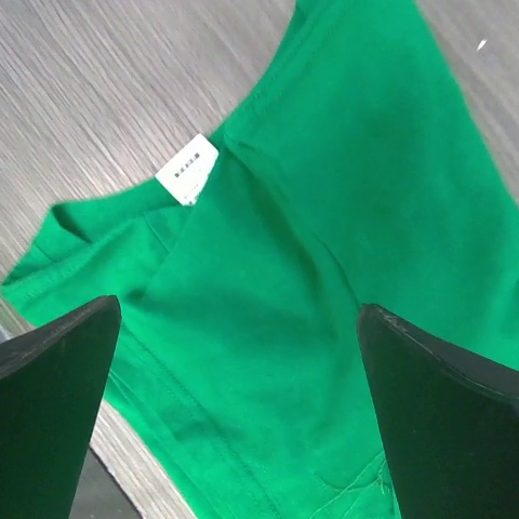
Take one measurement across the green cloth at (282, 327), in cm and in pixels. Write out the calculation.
True size: about 21.6 cm
Endpoints: (146, 443), (489, 154)
Apparent size = sqrt((489 - 146)^2 + (443 - 154)^2) = 449 px
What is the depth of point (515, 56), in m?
0.18
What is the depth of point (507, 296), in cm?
16.0
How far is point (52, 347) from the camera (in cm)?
9.9
